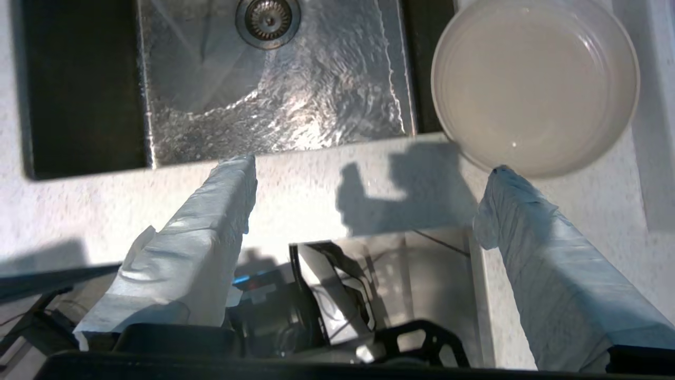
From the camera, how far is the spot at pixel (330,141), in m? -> 0.575 meters
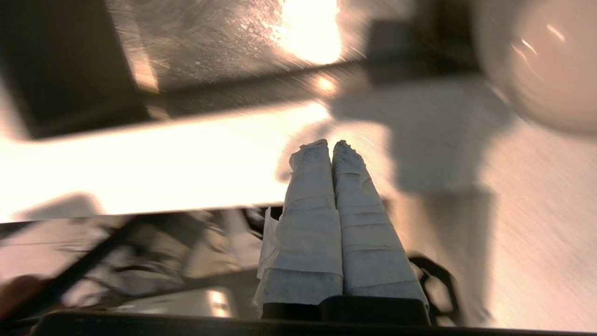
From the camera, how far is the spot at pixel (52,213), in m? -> 0.352 meters
